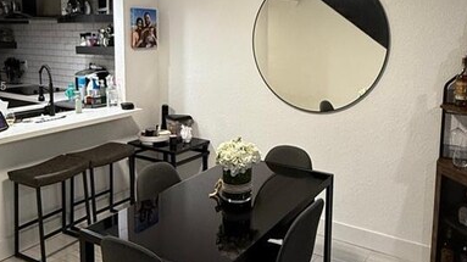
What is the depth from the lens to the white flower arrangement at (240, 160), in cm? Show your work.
Edges: (221, 169), (255, 145)
True span across the view ≈ 20.4 cm
Span in pixels = √((255 - 221)² + (169 - 145)²) = 42 px
Focal length ≈ 420 px
Depth = focal length × true span / span in pixels = 420 × 20.4 / 42 = 204.0 cm
